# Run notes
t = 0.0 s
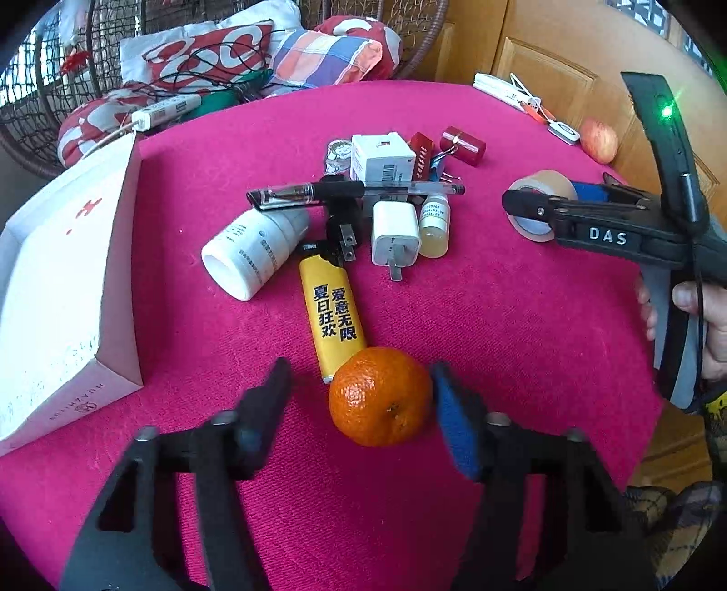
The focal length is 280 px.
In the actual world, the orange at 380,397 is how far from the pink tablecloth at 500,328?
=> 91 mm
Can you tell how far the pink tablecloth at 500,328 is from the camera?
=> 145 mm
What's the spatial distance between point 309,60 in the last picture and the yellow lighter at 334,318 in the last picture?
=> 561 mm
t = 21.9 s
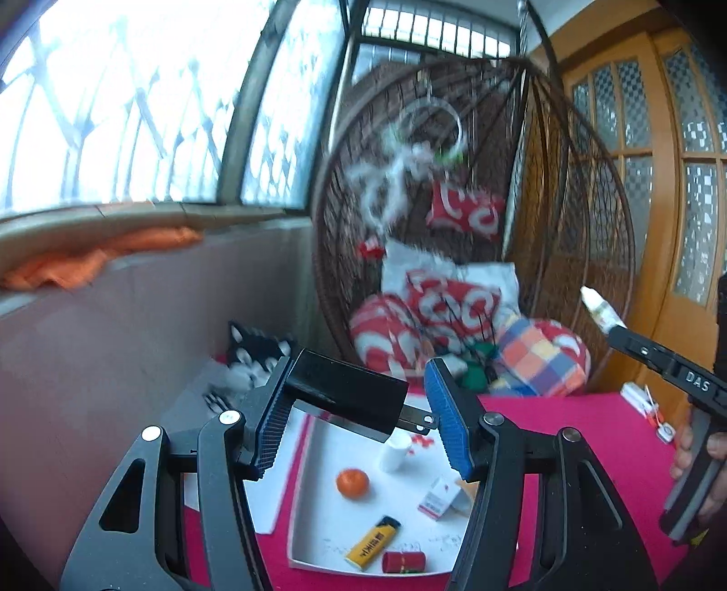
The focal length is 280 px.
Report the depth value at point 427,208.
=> 1042 mm
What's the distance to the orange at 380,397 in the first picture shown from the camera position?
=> 93 mm
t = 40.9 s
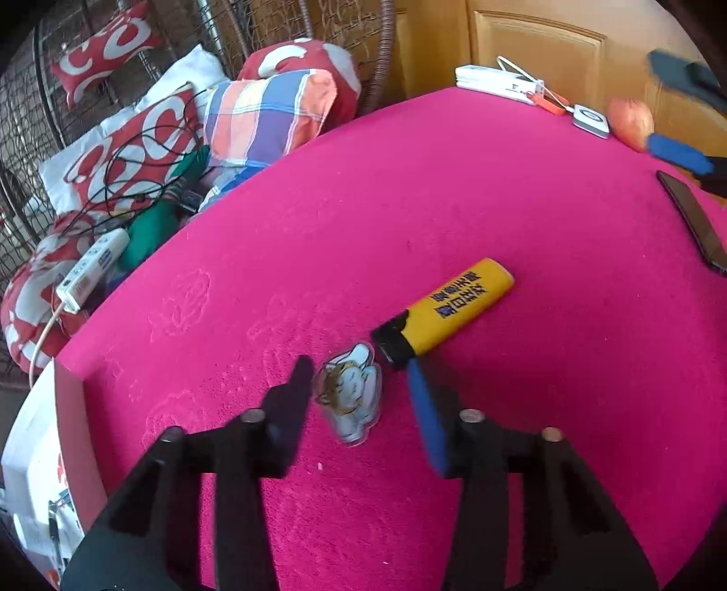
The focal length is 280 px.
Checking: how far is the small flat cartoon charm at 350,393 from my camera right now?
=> 107 mm
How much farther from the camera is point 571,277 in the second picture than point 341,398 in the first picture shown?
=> 720 mm
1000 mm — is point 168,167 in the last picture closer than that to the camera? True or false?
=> true
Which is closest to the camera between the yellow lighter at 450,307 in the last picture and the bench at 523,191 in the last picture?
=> the yellow lighter
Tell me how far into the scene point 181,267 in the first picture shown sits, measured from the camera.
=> 152 mm
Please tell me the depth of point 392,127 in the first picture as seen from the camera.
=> 275 mm
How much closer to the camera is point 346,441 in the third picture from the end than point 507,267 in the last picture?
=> 38 mm
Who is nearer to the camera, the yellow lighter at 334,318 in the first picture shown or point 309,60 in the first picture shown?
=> the yellow lighter at 334,318 in the first picture shown
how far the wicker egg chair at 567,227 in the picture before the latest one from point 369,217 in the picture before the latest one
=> 850 mm
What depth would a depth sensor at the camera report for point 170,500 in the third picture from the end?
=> 47 mm
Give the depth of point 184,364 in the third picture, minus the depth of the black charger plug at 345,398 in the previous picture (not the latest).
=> 54 mm
